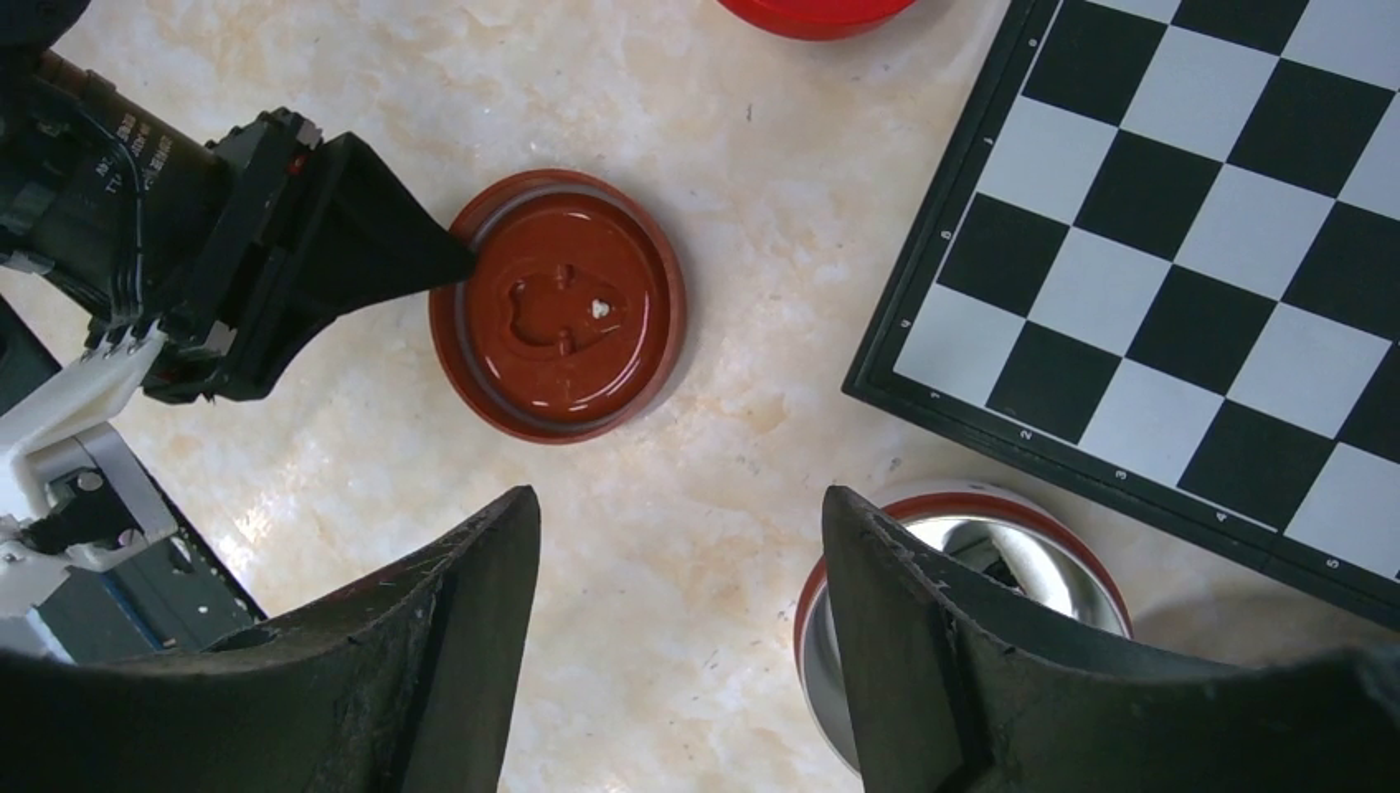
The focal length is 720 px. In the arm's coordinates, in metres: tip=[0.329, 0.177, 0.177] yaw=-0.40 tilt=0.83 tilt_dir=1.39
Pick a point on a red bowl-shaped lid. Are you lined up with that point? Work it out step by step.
Red bowl-shaped lid: pixel (562, 322)
Where the gripper would land, going straight down: (773, 426)
Error right in the image ≈ -0.094 m
Error up in the image ≈ 0.044 m
Image right, in the arm's axes = (cos(yaw), sin(yaw)) = (cos(-0.40), sin(-0.40)) = (0.921, -0.389)
Image up, in the arm's axes = (-sin(yaw), cos(yaw)) = (0.389, 0.921)
Move = error right · image right + error up · image up = -0.094 · (0.921, -0.389) + 0.044 · (0.389, 0.921) = (-0.069, 0.077) m
New position = tip + move = (0.329, 0.177) + (-0.069, 0.077) = (0.260, 0.254) m
Length of the move = √((-0.069)² + 0.077²) = 0.103 m
Lined up (within 0.02 m)? 0.103 ≥ 0.02, so no
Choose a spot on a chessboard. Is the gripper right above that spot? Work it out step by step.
Chessboard: pixel (1135, 329)
Where the gripper would land, going straight down: (773, 426)
Error right in the image ≈ 0.131 m
Error up in the image ≈ 0.040 m
Image right, in the arm's axes = (cos(yaw), sin(yaw)) = (cos(-0.40), sin(-0.40)) = (0.921, -0.389)
Image up, in the arm's axes = (-sin(yaw), cos(yaw)) = (0.389, 0.921)
Move = error right · image right + error up · image up = 0.131 · (0.921, -0.389) + 0.040 · (0.389, 0.921) = (0.136, -0.014) m
New position = tip + move = (0.329, 0.177) + (0.136, -0.014) = (0.465, 0.163) m
Length of the move = √(0.136² + (-0.014)²) = 0.137 m
Lined up (within 0.02 m)? 0.137 ≥ 0.02, so no
